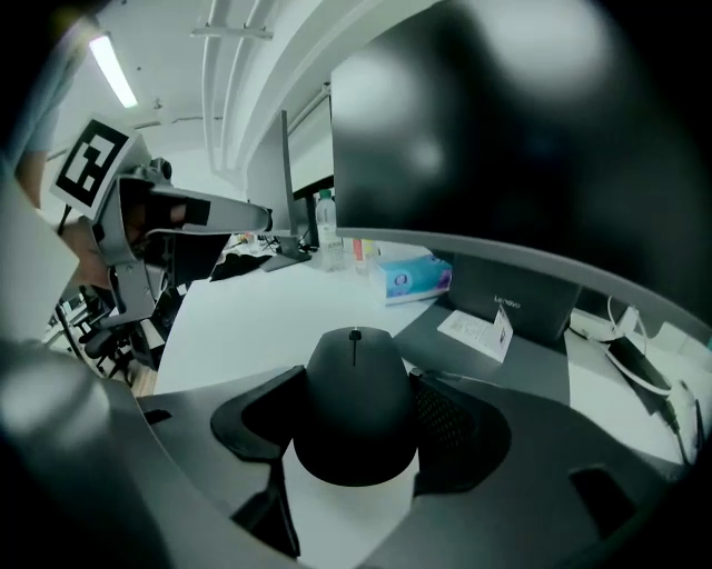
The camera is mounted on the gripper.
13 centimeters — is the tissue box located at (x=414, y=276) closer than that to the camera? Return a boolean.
False
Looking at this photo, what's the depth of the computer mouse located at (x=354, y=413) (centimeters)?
7.3
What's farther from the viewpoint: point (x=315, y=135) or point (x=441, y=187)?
point (x=315, y=135)
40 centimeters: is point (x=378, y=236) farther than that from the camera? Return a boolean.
False
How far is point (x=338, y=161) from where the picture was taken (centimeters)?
23.2
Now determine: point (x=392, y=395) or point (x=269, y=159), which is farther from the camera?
point (x=269, y=159)
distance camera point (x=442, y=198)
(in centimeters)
14.3
